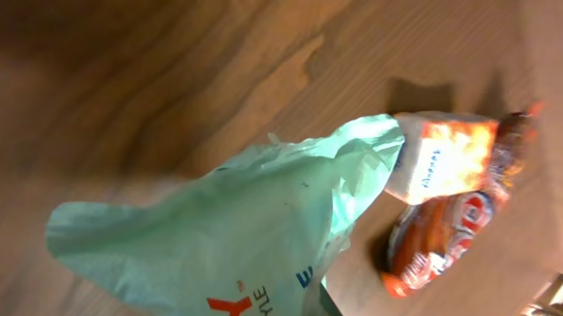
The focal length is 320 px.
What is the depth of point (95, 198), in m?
0.150
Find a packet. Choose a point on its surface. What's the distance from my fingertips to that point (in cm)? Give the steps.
Where the fingertips would meet: at (256, 289), depth ≈ 9.5 cm
Packet: at (438, 227), depth ≈ 23.9 cm
Ahead = object depth - fingertip depth = 23.9 - 9.5 = 14.4 cm
Right of the fingertips ≈ 13.9 cm
Down from the fingertips ≈ 0.6 cm
Straight-line distance = sqrt(ahead^2 + right^2 + down^2) = sqrt(14.4^2 + 13.9^2 + 0.6^2) = 20.0 cm
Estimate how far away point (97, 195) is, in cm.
15.0
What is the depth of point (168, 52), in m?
0.146
